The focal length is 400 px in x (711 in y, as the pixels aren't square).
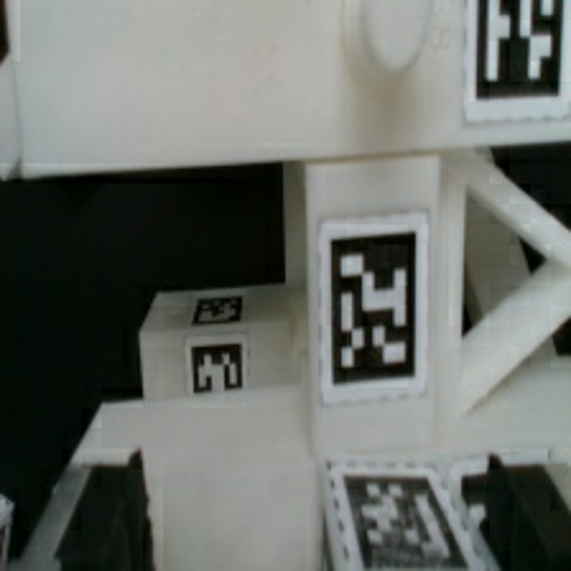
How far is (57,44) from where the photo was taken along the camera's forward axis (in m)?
0.094

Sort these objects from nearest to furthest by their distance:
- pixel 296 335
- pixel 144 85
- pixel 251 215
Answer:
pixel 144 85, pixel 296 335, pixel 251 215

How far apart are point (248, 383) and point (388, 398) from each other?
8.1 centimetres

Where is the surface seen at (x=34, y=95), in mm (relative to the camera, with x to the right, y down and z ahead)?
(-60, -25, 95)

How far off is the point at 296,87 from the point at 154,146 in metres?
0.035

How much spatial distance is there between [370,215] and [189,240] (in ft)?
0.387

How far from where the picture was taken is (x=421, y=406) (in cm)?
11.1

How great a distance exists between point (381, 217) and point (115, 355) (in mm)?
157

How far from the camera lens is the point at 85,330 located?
0.208m

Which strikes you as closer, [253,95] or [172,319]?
[253,95]

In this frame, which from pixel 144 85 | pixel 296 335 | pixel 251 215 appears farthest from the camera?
pixel 251 215

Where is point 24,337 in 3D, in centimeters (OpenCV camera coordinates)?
(-13.9, 1.7, 21.1)

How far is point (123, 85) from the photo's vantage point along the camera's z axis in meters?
0.095

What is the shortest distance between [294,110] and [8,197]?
0.175m

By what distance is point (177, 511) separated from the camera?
0.108m

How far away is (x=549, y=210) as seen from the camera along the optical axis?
0.618 ft

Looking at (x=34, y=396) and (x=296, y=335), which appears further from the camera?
(x=34, y=396)

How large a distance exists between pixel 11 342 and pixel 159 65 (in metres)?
0.170

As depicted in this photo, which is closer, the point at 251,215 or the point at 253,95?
the point at 253,95

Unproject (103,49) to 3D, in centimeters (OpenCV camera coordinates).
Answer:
(-4.3, -3.0, 9.4)

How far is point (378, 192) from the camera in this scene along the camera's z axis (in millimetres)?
104

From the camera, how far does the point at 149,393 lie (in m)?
0.178

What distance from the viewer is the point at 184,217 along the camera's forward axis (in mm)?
197
